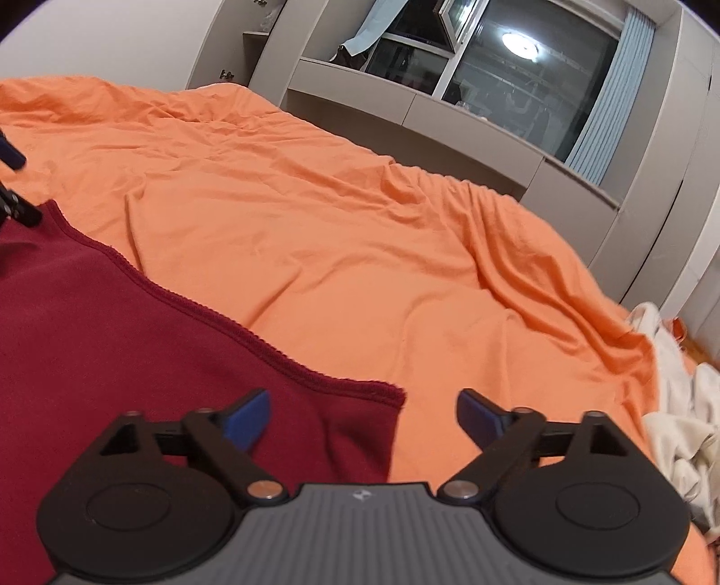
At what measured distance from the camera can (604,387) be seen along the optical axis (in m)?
0.372

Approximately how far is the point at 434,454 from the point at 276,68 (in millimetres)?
1984

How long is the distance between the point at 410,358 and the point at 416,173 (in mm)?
557

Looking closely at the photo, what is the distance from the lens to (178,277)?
240 millimetres

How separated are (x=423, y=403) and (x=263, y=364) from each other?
13.0cm

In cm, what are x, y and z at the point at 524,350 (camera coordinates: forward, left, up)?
(34.7, -18.3, -4.4)

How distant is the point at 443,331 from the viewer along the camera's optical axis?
13.64 inches

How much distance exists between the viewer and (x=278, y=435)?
15.3cm

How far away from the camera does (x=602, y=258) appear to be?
131.4cm

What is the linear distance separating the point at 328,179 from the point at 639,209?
4.985 ft

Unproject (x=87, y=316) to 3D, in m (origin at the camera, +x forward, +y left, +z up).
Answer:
(0.153, 0.170, -0.003)

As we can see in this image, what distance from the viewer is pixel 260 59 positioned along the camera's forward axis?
56.98 inches

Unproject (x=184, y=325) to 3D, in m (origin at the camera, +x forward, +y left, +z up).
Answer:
(0.186, 0.112, -0.009)

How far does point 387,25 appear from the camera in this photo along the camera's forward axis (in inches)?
58.32

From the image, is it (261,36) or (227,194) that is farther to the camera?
(261,36)

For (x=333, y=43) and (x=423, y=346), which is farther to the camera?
(x=333, y=43)

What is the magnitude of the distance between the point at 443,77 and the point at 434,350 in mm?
2227

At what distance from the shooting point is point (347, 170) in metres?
0.694

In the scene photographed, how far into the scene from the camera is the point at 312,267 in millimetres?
352

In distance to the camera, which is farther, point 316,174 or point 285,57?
point 285,57

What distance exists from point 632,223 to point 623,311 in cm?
91.3

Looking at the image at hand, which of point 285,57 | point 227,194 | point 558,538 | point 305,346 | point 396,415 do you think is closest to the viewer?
point 558,538

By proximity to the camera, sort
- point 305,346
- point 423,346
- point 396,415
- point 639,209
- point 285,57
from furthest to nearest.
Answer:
point 285,57 > point 639,209 > point 423,346 > point 305,346 > point 396,415
